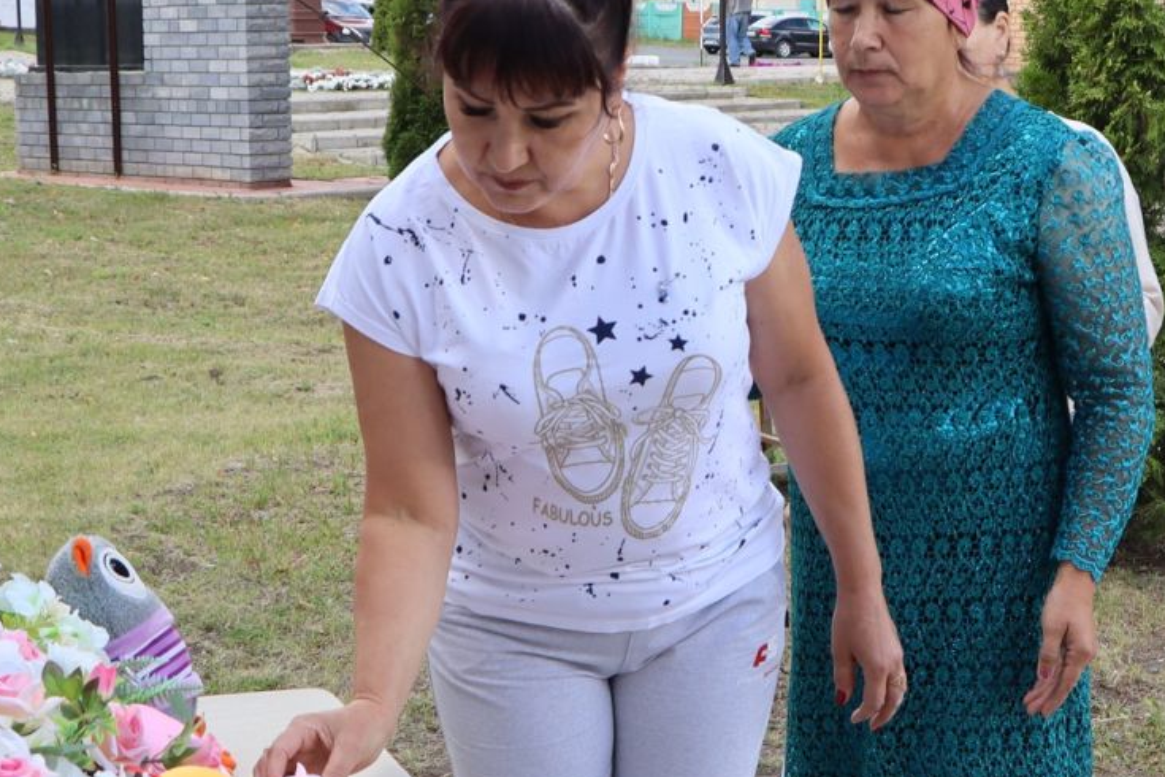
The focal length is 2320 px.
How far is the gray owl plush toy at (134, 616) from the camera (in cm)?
295.3
